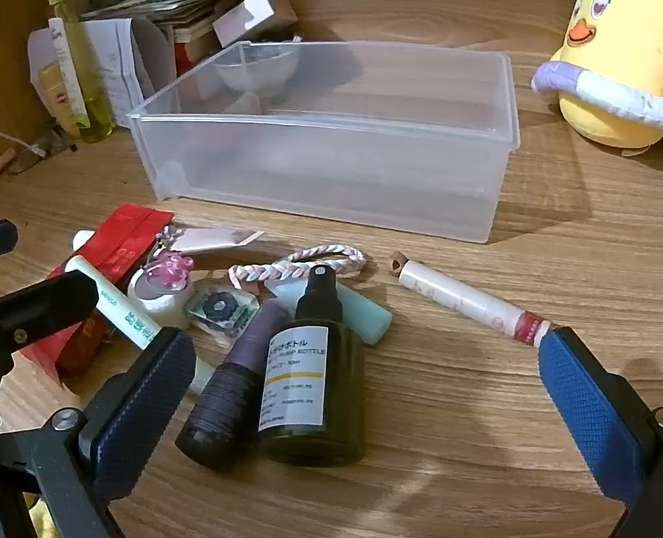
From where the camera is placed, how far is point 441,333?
7.89 inches

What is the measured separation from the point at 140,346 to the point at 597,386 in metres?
0.189

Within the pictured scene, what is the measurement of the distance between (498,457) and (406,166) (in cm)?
15.6

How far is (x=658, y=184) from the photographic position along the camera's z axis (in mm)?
258

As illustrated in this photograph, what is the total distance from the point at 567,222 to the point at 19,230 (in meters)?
0.469

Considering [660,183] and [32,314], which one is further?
[660,183]

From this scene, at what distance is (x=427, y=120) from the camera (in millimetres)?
347

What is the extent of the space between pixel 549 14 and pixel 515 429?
411 mm

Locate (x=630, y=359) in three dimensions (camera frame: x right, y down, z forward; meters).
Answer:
(0.153, 0.053, 0.167)

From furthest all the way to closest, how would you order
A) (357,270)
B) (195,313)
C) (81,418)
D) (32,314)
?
(357,270), (195,313), (32,314), (81,418)

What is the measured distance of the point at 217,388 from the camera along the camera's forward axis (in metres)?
0.163

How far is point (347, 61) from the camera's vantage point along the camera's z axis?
0.329 m

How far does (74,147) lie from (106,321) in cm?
31.5

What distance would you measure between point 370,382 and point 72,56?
43.9 centimetres

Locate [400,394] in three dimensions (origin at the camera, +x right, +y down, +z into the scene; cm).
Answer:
(3.1, 5.8, 18.0)

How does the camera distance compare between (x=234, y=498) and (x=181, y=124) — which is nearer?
(x=234, y=498)

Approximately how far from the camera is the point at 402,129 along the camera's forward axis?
197 mm

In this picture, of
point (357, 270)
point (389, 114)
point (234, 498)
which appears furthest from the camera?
point (389, 114)

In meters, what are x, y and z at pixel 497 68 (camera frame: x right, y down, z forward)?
(0.138, -0.165, 0.289)

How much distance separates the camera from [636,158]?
11.30 inches

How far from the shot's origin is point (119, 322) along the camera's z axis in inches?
7.34

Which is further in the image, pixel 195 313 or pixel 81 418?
pixel 195 313

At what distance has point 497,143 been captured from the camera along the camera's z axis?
0.604 ft
